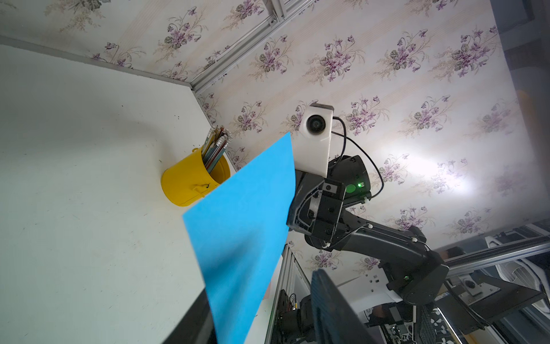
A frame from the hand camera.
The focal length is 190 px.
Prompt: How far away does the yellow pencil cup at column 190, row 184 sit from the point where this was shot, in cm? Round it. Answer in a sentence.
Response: The yellow pencil cup at column 190, row 184 is at a depth of 39 cm.

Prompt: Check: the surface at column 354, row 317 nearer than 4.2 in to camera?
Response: Yes

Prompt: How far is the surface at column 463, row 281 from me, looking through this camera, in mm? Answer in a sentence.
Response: The surface at column 463, row 281 has a depth from the camera of 712 mm.

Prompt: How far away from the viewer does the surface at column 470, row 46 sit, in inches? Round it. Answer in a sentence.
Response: The range from the camera to the surface at column 470, row 46 is 24 in.

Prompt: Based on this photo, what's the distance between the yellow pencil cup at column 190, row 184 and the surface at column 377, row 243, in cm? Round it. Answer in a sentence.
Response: In the real scene, the yellow pencil cup at column 190, row 184 and the surface at column 377, row 243 are separated by 38 cm, point to point.

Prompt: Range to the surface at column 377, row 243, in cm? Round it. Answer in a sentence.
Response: The range from the camera to the surface at column 377, row 243 is 36 cm.

